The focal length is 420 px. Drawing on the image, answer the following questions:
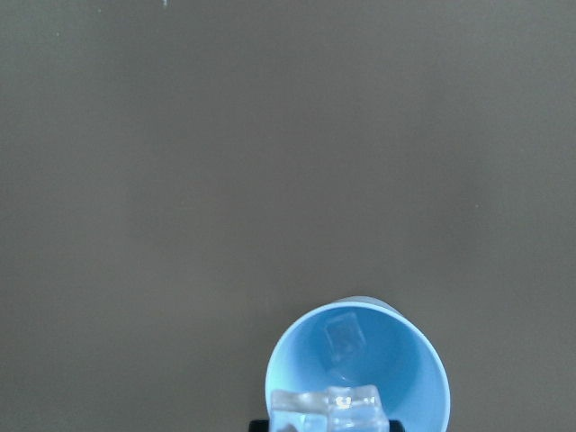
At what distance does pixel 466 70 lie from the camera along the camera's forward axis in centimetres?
24.5

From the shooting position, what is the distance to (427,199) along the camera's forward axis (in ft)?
0.812

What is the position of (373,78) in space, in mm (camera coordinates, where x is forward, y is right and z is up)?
(256, 52, 84)

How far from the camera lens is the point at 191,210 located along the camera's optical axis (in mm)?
279

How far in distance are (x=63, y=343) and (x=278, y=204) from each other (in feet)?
0.611

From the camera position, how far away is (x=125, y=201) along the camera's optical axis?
0.290 meters

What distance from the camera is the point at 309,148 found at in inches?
10.38

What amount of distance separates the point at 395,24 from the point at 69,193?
0.249 meters

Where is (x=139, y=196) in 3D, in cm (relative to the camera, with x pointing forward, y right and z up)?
(28.8, -10.3, 1.2)

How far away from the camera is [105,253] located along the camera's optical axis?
0.292 meters

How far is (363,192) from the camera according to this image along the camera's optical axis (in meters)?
0.256

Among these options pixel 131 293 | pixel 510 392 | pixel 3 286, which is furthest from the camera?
pixel 3 286

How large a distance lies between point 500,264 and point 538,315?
0.034m

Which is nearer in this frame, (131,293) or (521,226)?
(521,226)

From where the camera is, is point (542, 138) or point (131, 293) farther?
point (131, 293)

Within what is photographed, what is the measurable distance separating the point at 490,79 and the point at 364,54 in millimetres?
75

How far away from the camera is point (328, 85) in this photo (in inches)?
10.32

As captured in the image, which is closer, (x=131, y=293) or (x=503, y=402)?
(x=503, y=402)

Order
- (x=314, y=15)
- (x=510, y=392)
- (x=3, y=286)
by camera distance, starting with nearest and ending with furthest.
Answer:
(x=510, y=392) < (x=314, y=15) < (x=3, y=286)

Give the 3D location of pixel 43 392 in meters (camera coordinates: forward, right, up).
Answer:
(0.300, -0.178, -0.129)

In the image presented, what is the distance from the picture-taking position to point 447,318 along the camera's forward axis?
0.798 feet

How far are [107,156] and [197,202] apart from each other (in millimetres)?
76

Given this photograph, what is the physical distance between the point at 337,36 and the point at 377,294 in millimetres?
163
